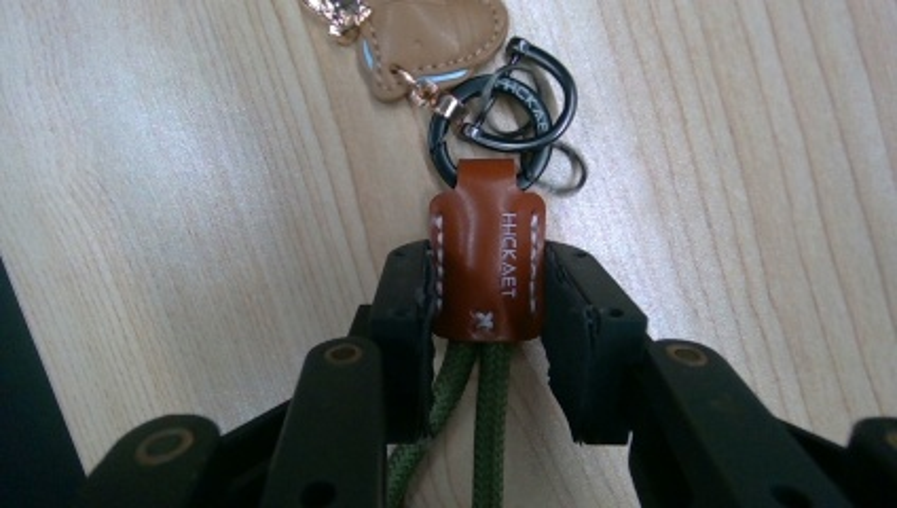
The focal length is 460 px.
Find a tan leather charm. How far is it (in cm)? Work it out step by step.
Position in the image: (487, 216)
Opposite edges: (487, 159), (487, 339)
Span in the image = 339 − 159 = 180 px
Actual span ≈ 3.4 cm
Distance = focal length × actual span ÷ span in the image = 460 × 3.4 ÷ 180 = 8.7 cm
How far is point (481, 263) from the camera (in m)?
0.086
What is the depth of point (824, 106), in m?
0.106
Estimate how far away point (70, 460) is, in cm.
11.6
